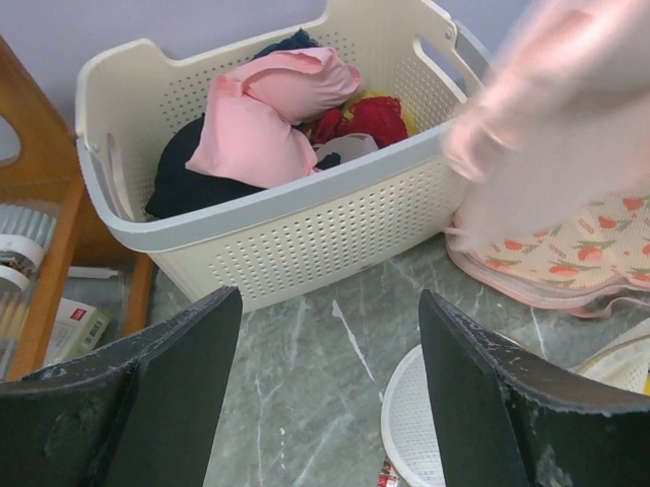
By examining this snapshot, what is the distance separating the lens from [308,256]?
16.86 inches

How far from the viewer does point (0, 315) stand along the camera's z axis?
0.34 meters

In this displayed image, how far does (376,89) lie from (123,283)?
1.334 ft

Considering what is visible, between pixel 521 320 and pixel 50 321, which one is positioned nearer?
pixel 50 321

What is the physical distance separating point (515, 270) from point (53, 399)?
45.0 cm

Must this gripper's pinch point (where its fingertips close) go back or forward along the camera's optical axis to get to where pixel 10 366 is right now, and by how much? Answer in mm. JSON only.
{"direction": "forward", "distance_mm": 172}

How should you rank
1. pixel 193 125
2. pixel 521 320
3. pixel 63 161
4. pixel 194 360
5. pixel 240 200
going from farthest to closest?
pixel 193 125, pixel 521 320, pixel 63 161, pixel 240 200, pixel 194 360

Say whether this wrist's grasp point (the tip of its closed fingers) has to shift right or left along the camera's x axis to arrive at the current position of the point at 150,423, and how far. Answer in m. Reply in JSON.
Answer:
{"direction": "left", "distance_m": 0.034}

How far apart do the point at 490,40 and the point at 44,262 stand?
2.152 ft

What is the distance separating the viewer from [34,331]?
1.088 feet

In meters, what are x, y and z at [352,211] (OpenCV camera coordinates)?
(0.026, -0.029, 0.395)

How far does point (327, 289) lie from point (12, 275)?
291 mm

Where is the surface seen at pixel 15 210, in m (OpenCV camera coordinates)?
(-0.275, -0.029, 0.402)

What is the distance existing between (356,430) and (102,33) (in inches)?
18.98

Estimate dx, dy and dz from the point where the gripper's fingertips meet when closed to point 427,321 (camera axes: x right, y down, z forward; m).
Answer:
(0.029, 0.005, -0.019)

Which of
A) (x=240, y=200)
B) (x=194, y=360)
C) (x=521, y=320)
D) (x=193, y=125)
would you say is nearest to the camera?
(x=194, y=360)

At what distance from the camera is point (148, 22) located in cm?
47.8

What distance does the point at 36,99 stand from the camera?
351 millimetres

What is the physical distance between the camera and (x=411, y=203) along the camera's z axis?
429 millimetres

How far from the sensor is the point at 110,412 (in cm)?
7.0

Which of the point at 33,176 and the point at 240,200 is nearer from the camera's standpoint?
the point at 240,200

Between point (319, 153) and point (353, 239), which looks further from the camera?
point (319, 153)

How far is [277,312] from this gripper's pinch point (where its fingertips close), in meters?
0.35

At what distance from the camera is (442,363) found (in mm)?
110

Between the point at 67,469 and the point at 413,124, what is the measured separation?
55.6 centimetres

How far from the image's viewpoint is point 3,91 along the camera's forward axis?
0.34 meters

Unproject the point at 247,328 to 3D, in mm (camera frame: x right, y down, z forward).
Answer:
(-85, 94, 488)
